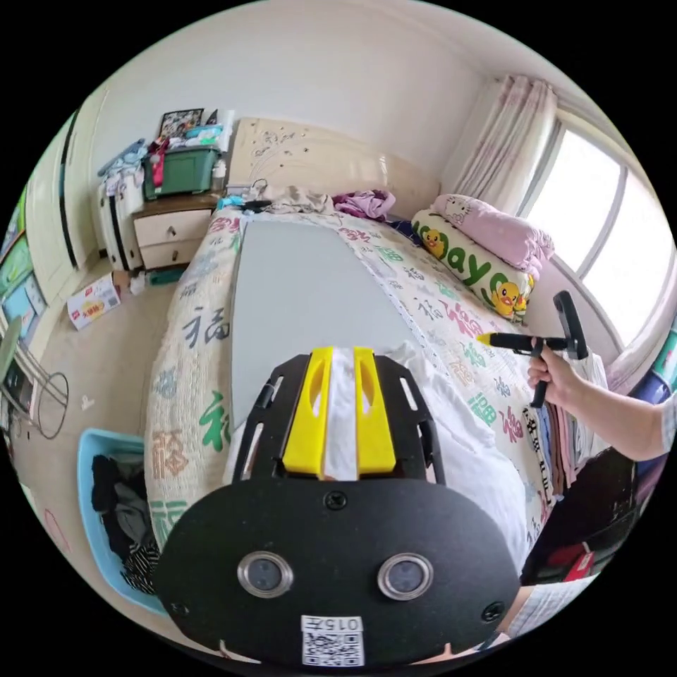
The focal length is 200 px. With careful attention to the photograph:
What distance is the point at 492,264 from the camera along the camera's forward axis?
821mm

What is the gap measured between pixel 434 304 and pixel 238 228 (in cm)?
84.3

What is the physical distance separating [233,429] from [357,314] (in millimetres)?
370

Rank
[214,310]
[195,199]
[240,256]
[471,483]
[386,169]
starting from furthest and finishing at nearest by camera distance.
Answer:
[386,169], [195,199], [240,256], [214,310], [471,483]

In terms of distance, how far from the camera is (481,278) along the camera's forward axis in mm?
892

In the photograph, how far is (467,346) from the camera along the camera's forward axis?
57.0cm

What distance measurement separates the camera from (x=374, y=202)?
47.92 inches

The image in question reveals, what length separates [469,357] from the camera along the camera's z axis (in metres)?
0.532

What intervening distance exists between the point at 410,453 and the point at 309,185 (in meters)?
1.681

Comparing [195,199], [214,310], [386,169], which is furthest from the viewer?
[386,169]

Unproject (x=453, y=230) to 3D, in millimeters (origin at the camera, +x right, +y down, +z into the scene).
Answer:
(705, -706, 988)

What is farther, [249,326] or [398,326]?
[398,326]

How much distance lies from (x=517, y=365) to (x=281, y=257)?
995 millimetres

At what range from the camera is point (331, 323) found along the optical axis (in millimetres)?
438

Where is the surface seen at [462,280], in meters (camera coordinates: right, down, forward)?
(0.733, -0.387, 1.020)

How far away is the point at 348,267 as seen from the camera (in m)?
0.641

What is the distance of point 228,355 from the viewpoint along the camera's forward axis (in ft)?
1.090

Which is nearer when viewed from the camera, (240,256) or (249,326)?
(249,326)

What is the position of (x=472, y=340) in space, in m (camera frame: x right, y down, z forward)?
(0.462, -0.014, 0.604)

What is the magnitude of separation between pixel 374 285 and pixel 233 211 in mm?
805

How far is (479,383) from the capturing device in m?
0.470

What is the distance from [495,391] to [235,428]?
65.0 centimetres

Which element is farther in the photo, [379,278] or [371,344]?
[379,278]
